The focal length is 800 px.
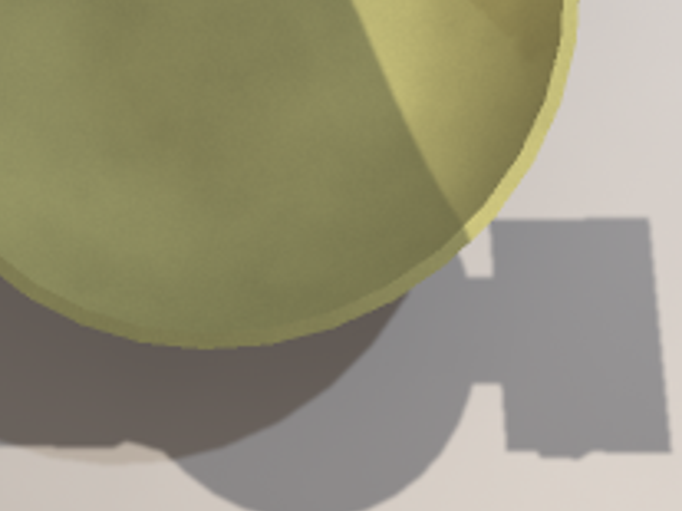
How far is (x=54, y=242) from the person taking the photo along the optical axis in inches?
6.60

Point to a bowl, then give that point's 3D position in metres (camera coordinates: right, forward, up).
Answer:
(232, 11), at (-0.026, 0.185, 0.058)

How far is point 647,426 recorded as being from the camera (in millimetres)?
173

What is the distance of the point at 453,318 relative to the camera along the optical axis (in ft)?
0.587

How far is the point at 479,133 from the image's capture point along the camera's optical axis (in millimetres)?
165

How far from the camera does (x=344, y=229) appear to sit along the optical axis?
0.171 m
